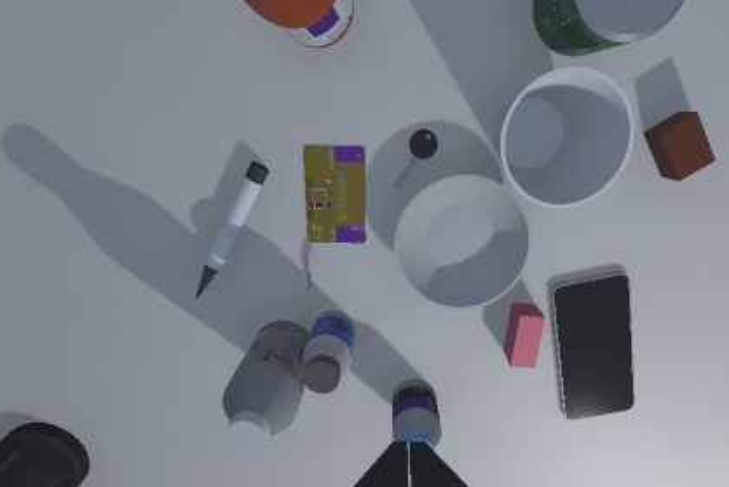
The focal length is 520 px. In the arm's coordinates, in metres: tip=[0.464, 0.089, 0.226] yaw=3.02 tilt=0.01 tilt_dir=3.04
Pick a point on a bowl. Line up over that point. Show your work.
Bowl: pixel (463, 241)
Spot straight below the gripper: (398, 246)
Gap right in the image ≈ 0.060 m
Gap up in the image ≈ -0.004 m
Image right, in the arm's axes = (cos(yaw), sin(yaw)) = (cos(3.02), sin(3.02)) = (-0.993, 0.121)
Image up, in the arm's axes = (-sin(yaw), cos(yaw)) = (-0.121, -0.993)
Move = gap right × image right + gap up × image up = 0.060 × (-0.993, 0.121) + (-0.004) × (-0.121, -0.993) = (-0.059, 0.011) m
Target = tip + move = (0.464, 0.089) + (-0.059, 0.011) = (0.405, 0.100) m
Distance to move = √((-0.059)² + 0.011²) = 0.060 m
Lined up to begin with (within 0.02 m)? 0.060 ≥ 0.02, so no
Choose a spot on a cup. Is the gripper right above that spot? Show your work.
Cup: pixel (565, 137)
Spot straight below the gripper: (398, 246)
Gap right in the image ≈ 0.146 m
Gap up in the image ≈ 0.086 m
Image right, in the arm's axes = (cos(yaw), sin(yaw)) = (cos(3.02), sin(3.02)) = (-0.993, 0.121)
Image up, in the arm's axes = (-sin(yaw), cos(yaw)) = (-0.121, -0.993)
Move = gap right × image right + gap up × image up = 0.146 × (-0.993, 0.121) + 0.086 × (-0.121, -0.993) = (-0.155, -0.068) m
Target = tip + move = (0.464, 0.089) + (-0.155, -0.068) = (0.309, 0.021) m
Distance to move = √((-0.155)² + (-0.068)²) = 0.169 m
Lined up (within 0.02 m)? 0.169 ≥ 0.02, so no
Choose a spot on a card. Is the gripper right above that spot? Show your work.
Card: pixel (335, 192)
Spot straight below the gripper: (398, 246)
Gap right in the image ≈ -0.055 m
Gap up in the image ≈ 0.043 m
Image right, in the arm's axes = (cos(yaw), sin(yaw)) = (cos(3.02), sin(3.02)) = (-0.993, 0.121)
Image up, in the arm's axes = (-sin(yaw), cos(yaw)) = (-0.121, -0.993)
Move = gap right × image right + gap up × image up = -0.055 × (-0.993, 0.121) + 0.043 × (-0.121, -0.993) = (0.049, -0.049) m
Target = tip + move = (0.464, 0.089) + (0.049, -0.049) = (0.513, 0.040) m
Distance to move = √(0.049² + (-0.049)²) = 0.069 m
Lined up (within 0.02 m)? 0.069 ≥ 0.02, so no
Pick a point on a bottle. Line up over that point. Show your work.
Bottle: pixel (328, 351)
Spot straight below the gripper: (398, 246)
Gap right in the image ≈ -0.061 m
Gap up in the image ≈ -0.076 m
Image right, in the arm's axes = (cos(yaw), sin(yaw)) = (cos(3.02), sin(3.02)) = (-0.993, 0.121)
Image up, in the arm's axes = (-sin(yaw), cos(yaw)) = (-0.121, -0.993)
Move = gap right × image right + gap up × image up = -0.061 × (-0.993, 0.121) + (-0.076) × (-0.121, -0.993) = (0.070, 0.068) m
Target = tip + move = (0.464, 0.089) + (0.070, 0.068) = (0.534, 0.157) m
Distance to move = √(0.070² + 0.068²) = 0.098 m
Lined up to begin with (within 0.02 m)? 0.098 ≥ 0.02, so no
